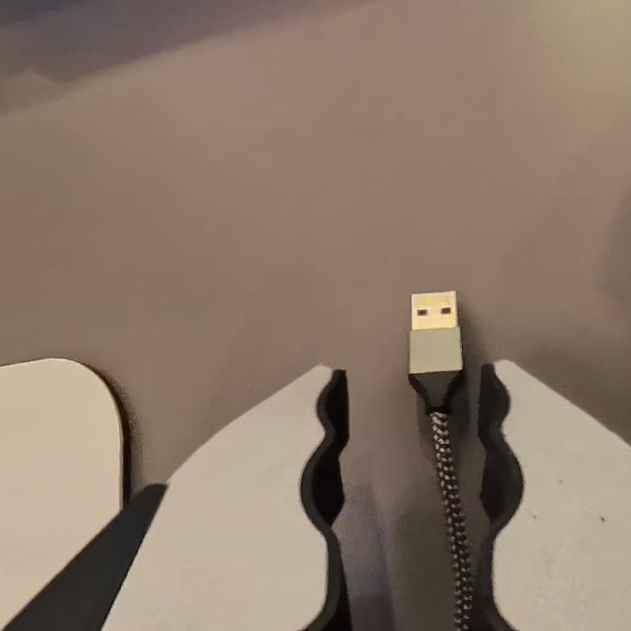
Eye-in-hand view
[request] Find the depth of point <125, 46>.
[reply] Point <125, 46> sits about 9.4 inches away.
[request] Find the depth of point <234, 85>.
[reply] Point <234, 85> sits about 8.4 inches away.
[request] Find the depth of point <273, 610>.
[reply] Point <273, 610> sits about 2.7 inches away.
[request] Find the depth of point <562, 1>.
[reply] Point <562, 1> sits about 6.7 inches away.
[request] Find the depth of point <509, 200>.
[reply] Point <509, 200> sits about 6.3 inches away.
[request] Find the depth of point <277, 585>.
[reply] Point <277, 585> sits about 2.9 inches away.
